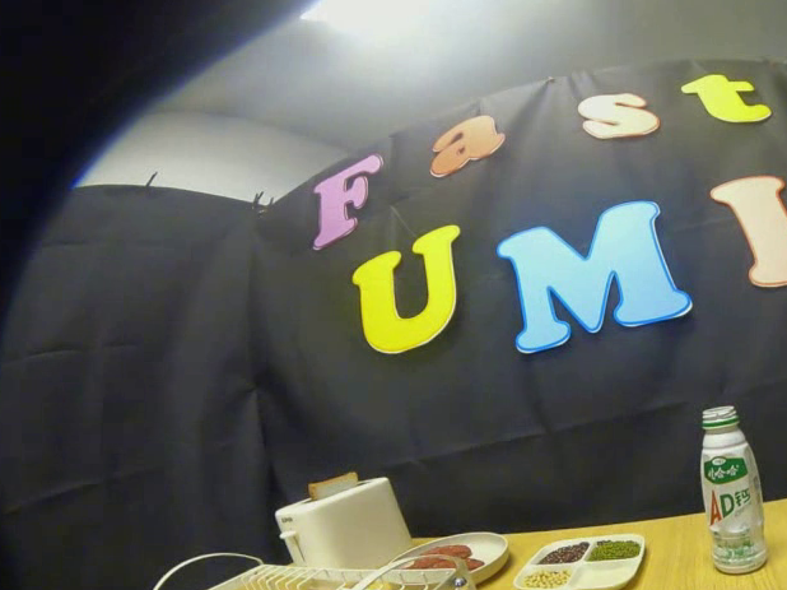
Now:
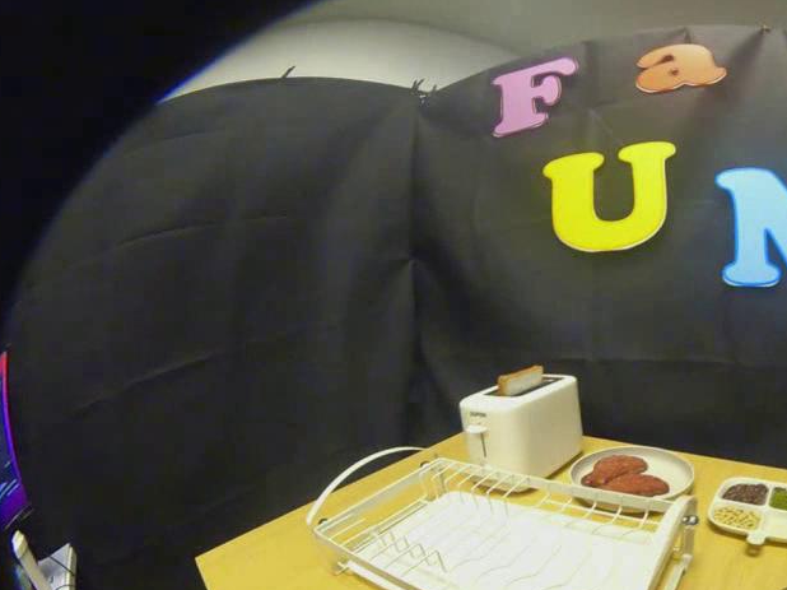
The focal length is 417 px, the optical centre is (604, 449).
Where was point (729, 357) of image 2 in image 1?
[537, 425]
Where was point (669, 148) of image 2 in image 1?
[454, 230]
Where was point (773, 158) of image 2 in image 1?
[548, 213]
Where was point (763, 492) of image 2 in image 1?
[584, 549]
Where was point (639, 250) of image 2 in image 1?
[439, 341]
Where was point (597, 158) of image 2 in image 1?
[395, 256]
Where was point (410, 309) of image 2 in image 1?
[259, 433]
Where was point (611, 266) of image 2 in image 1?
[418, 364]
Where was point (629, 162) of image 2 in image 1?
[422, 253]
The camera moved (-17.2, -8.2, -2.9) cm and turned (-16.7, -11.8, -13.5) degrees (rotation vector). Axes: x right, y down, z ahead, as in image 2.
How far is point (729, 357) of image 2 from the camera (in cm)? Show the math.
In image 1: (537, 425)
Lens distortion: too large to triangulate
Estimated depth ≈ 78.5 cm
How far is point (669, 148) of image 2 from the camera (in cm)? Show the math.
In image 1: (454, 230)
Lens distortion: too large to triangulate
Estimated depth ≈ 65.2 cm
